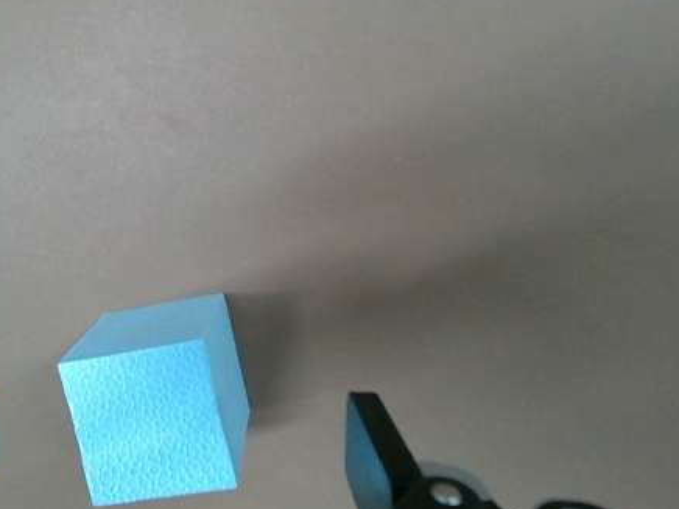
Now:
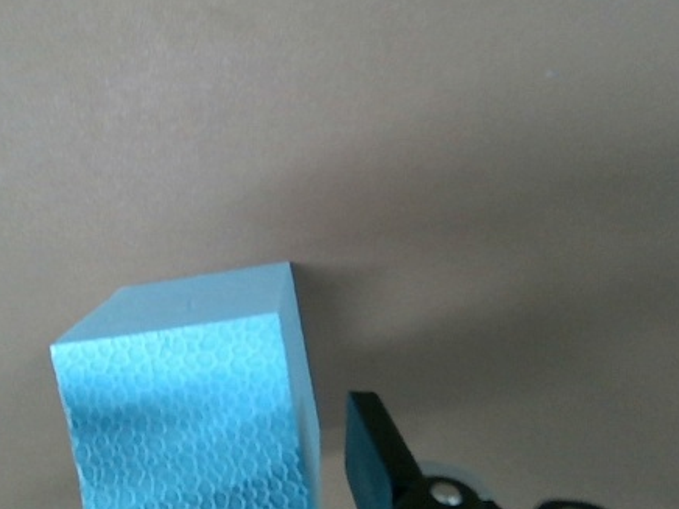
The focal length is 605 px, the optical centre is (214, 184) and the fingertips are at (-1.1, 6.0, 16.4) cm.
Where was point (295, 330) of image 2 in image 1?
[223, 343]
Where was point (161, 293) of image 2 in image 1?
[132, 319]
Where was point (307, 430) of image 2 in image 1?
[226, 411]
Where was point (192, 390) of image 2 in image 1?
[151, 389]
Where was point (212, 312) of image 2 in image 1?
[163, 337]
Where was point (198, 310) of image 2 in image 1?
[155, 335]
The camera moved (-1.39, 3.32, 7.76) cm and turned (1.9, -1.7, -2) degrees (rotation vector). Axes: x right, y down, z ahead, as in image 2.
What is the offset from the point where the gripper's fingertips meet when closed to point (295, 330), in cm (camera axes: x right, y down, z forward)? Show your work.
Same point in image 1: (223, 343)
Lens distortion: small
Corrected for the turn = (223, 343) rotated by (-1.9, 1.7, 2) degrees = (235, 365)
Disparity in x = 235 - 295 = -60 px
Pixels from centre = 235 - 214 = 21 px
Depth = (focal length × move right - pixels from centre × move ahead) / disparity = (605 × (-1.39) - 21 × 7.76) / (-60) = (-840.95 - 162.96) / (-60) = -1003.91 / (-60) = 16.7 cm
Right of the camera = (x - centre x) × depth / focal length = (295 - 214) × 16.7 / 605 = 2.2 cm
Down from the camera = (y - centre y) × depth / focal length = (330 - 184) × 16.7 / 605 = 4.0 cm
From the fingertips = (right, down, depth) - fingertips = (2.2, 4.0, 16.7) - (-1.1, 6.0, 16.4) = (3.3, -2.0, 0.3) cm
Would the fingertips close on that exact spot? no
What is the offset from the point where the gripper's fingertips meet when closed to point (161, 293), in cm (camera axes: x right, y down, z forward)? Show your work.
Same point in image 1: (132, 319)
Lens distortion: small
Corrected for the turn = (132, 319) rotated by (-1.9, 1.7, 2) degrees = (145, 337)
Disparity in y = 337 - 293 = 44 px
Pixels from centre = 337 - 184 = 153 px
Depth = (focal length × move down - pixels from centre × move ahead) / disparity = (605 × 3.32 - 153 × 7.76) / 44 = (2008.6 - 1187.28) / 44 = 821.32 / 44 = 18.7 cm
Right of the camera = (x - centre x) × depth / focal length = (161 - 214) × 18.7 / 605 = -1.6 cm
Down from the camera = (y - centre y) × depth / focal length = (293 - 184) × 18.7 / 605 = 3.4 cm
From the fingertips = (right, down, depth) - fingertips = (-1.6, 3.4, 18.7) - (-1.1, 6.0, 16.4) = (-0.5, -2.6, 2.3) cm
Would the fingertips close on that exact spot? no
